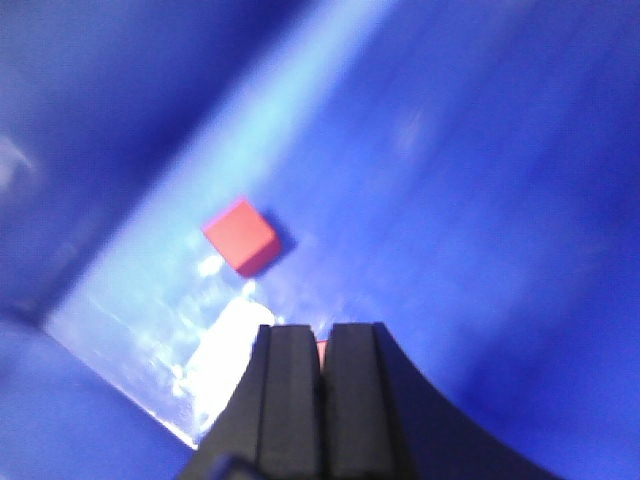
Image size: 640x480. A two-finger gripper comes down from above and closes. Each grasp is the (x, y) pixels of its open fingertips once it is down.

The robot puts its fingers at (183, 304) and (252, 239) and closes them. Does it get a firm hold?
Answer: No

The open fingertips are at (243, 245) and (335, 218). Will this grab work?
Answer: No

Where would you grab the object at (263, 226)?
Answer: [[213, 271], [278, 218]]

